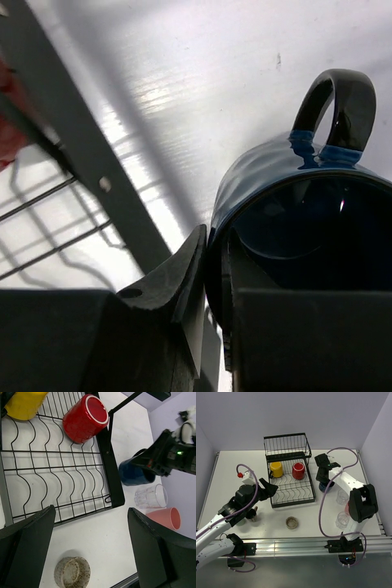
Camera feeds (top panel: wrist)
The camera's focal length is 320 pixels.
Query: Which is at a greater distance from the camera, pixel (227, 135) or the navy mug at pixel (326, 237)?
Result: Pixel (227, 135) is further away.
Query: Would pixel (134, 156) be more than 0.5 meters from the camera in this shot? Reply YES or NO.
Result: NO
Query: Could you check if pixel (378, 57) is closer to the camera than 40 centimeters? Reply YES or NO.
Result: YES
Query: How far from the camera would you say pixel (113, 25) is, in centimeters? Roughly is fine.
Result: Somewhere near 20 centimeters.
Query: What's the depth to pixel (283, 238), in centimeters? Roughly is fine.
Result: It's 18 centimeters away.
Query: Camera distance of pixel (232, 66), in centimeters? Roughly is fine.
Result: I'd estimate 20 centimeters.
